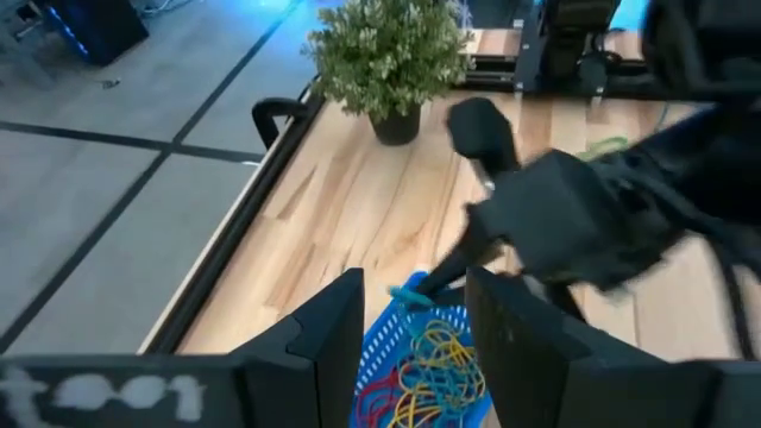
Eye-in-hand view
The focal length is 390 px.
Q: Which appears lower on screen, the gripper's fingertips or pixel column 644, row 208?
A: The gripper's fingertips.
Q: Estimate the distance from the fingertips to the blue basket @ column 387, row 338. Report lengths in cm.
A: About 26.7 cm.
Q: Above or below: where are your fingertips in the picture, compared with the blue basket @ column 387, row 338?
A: Above.
